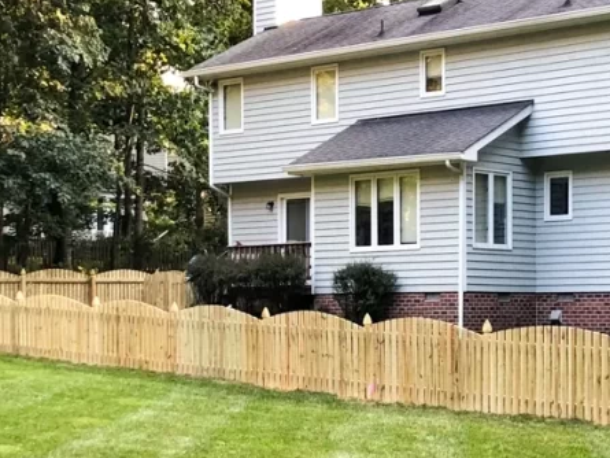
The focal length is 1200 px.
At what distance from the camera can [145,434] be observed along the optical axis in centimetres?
1129

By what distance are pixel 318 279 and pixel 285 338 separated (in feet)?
29.7

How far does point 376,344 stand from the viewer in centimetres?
1426

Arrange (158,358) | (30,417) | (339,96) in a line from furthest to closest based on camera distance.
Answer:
(339,96) → (158,358) → (30,417)

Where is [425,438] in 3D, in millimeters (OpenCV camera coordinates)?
(1147, 1984, 11378)

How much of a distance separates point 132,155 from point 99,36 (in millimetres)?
8858

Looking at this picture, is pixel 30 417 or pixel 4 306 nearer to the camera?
pixel 30 417

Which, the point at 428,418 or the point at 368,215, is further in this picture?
the point at 368,215

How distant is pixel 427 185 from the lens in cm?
2217

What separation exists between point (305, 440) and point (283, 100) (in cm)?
1654

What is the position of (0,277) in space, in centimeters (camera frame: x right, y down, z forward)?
(-651, 104, 2607)

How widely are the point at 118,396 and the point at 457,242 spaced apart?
9.34m

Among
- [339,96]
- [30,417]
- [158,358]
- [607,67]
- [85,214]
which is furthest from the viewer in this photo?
[85,214]

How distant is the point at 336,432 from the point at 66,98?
2409 centimetres

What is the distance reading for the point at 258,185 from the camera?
27.7m

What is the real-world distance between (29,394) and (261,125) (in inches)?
551

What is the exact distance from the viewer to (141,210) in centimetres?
3947

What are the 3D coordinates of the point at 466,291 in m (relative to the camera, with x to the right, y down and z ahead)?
(2.96, 1.14, 21.82)

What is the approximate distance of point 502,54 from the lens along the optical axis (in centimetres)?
2321

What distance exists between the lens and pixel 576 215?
2257 cm

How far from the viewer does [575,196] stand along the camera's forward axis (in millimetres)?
22638

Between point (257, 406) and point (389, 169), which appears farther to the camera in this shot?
point (389, 169)

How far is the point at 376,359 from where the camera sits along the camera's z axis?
14.3 m
